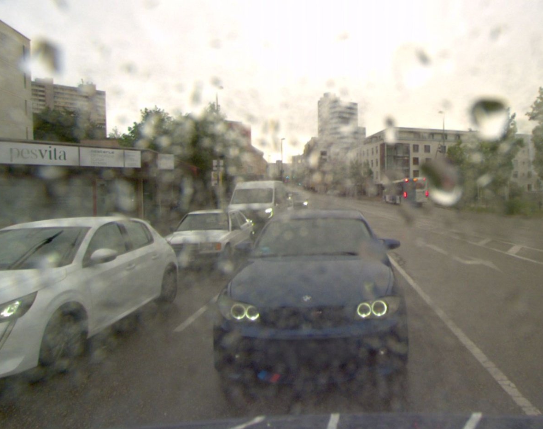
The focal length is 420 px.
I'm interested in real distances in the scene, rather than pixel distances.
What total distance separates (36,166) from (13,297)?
51.6 feet

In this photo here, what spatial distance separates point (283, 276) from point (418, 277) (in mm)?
5005

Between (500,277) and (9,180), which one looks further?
(9,180)

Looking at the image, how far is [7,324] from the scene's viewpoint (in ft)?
13.1

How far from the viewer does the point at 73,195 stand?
20.5m

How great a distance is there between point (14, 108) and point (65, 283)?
46383 mm

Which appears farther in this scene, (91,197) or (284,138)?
(284,138)

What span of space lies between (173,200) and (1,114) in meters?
18.8

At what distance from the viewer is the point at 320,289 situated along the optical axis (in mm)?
3805

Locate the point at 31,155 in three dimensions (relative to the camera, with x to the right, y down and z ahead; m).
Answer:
(-9.11, -2.34, 18.06)

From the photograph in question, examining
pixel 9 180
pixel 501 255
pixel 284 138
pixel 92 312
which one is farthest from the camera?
pixel 284 138

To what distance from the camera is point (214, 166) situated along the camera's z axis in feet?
138

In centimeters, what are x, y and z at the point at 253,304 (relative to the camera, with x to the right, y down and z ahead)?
(-11, 76, 363)

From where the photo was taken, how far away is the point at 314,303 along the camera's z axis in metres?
3.50

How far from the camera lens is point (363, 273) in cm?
426

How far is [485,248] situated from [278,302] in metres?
10.7

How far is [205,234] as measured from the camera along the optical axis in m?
11.0

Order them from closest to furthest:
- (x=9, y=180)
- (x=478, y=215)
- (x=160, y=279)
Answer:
(x=160, y=279) → (x=9, y=180) → (x=478, y=215)

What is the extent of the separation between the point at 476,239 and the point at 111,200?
18.1 m

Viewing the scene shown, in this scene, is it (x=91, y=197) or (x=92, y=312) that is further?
(x=91, y=197)

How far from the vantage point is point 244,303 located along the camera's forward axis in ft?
12.1

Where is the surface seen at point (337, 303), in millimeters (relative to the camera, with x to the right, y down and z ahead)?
(578, 744, 3479)

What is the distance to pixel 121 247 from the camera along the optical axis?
19.2 ft
